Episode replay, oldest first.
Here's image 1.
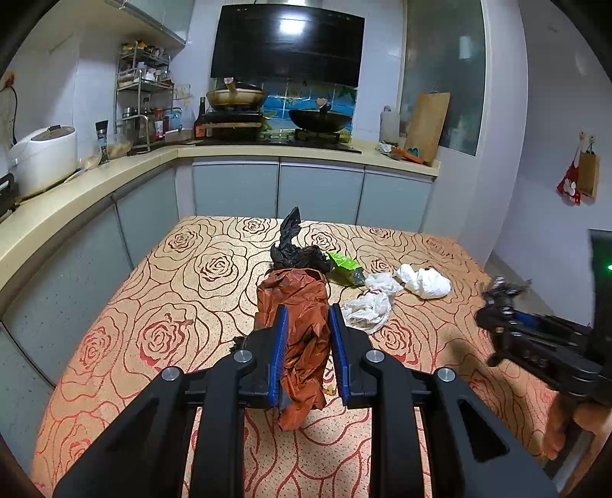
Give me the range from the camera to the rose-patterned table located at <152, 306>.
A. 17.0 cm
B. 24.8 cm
B. 24.8 cm
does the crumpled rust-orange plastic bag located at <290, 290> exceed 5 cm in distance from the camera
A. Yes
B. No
A. Yes
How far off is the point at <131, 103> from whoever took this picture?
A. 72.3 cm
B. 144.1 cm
A. 72.3 cm
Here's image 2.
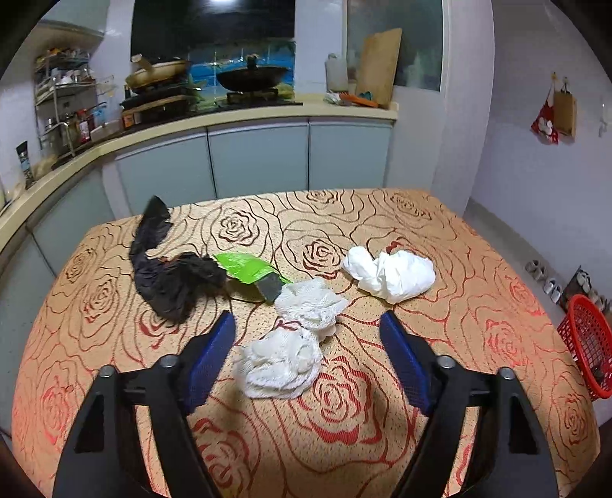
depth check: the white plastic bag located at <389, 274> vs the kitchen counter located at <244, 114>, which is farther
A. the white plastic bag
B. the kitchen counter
B. the kitchen counter
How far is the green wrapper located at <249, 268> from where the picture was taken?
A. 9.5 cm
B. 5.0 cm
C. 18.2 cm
C. 18.2 cm
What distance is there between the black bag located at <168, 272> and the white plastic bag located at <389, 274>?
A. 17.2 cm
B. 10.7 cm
A. 17.2 cm
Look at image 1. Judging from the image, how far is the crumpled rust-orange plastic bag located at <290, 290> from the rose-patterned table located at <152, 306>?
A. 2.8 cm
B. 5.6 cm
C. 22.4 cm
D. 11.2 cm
C. 22.4 cm
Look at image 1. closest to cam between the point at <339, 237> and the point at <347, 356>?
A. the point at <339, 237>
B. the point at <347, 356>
B. the point at <347, 356>
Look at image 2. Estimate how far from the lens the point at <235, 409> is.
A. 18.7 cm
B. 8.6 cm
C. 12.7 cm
C. 12.7 cm
